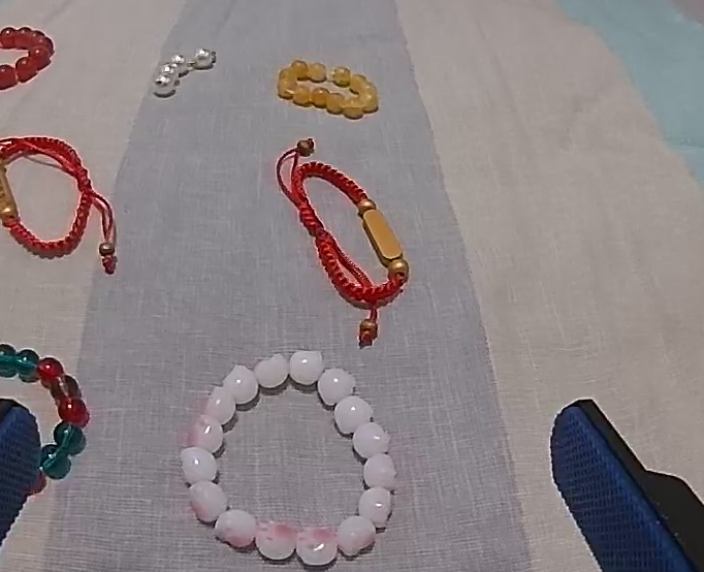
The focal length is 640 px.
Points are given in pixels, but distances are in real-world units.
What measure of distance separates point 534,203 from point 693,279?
84 mm

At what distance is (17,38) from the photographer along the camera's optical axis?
345 mm

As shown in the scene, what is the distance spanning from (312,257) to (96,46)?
21.7 centimetres

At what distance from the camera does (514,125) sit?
0.330 meters

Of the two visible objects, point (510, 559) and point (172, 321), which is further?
point (172, 321)

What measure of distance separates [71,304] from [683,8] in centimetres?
60.1

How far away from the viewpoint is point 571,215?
28.5 cm

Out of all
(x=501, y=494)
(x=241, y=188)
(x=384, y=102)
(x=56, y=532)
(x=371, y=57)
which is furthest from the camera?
(x=371, y=57)

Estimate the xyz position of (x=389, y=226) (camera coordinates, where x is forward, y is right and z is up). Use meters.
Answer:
(0.263, 0.016, 0.024)

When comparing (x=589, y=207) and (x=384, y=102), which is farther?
(x=384, y=102)

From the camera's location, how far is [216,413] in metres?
0.200

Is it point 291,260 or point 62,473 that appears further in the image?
point 291,260

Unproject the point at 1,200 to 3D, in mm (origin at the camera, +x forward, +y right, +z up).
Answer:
(248, -154, 36)

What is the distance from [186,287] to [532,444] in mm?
138

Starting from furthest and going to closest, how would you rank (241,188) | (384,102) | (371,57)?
(371,57), (384,102), (241,188)

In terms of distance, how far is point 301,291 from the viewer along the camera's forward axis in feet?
0.788

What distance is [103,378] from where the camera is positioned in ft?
0.674

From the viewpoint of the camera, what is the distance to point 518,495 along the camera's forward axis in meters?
0.194

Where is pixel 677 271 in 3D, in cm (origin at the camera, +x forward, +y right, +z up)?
(26.7, 15.1, 0.4)

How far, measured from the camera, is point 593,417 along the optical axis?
0.351 ft

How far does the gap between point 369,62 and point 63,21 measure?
21.2 centimetres

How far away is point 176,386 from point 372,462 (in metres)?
0.070

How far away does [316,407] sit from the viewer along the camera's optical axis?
0.692 feet
